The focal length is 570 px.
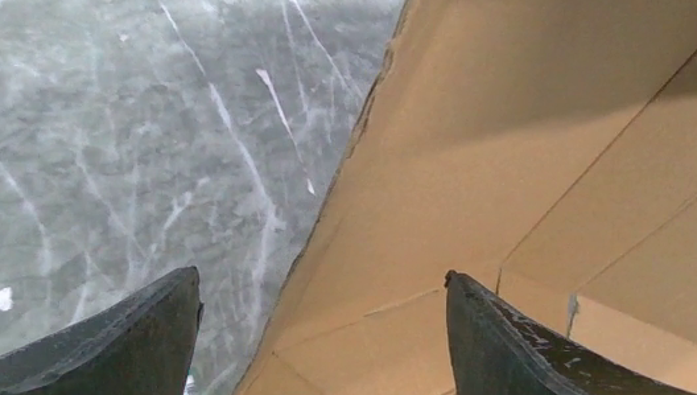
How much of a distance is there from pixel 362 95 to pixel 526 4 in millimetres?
233

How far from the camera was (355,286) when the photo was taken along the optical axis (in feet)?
0.984

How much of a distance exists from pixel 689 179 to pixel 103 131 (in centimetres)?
32.2

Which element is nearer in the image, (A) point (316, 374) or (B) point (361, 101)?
(A) point (316, 374)

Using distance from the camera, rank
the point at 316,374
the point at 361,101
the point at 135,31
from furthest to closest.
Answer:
the point at 361,101
the point at 135,31
the point at 316,374

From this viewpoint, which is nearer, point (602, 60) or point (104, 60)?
point (602, 60)

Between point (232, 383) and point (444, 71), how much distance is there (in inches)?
7.58

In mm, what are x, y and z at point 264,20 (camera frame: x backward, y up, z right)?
(-403, 124, -59)

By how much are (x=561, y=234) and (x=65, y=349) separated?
33.1 cm

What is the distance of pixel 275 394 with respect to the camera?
0.299m

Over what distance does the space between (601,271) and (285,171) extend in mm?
219

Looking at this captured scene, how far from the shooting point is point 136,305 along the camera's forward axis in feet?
0.371

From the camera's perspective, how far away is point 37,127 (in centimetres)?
29.7

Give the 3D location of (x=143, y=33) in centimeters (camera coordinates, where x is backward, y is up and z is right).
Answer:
(-35.1, 10.0, -12.6)

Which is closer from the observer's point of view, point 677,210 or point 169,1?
point 677,210

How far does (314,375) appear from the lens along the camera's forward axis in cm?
31.3

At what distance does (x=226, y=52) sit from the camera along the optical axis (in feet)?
1.231

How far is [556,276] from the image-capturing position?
0.396m

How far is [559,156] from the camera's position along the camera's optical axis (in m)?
0.296

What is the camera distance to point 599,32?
0.223 meters

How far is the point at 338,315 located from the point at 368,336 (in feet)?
0.095

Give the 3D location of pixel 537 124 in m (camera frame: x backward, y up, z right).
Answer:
(-0.258, 0.033, 0.085)

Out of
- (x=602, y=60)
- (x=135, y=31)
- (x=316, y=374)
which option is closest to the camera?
(x=602, y=60)
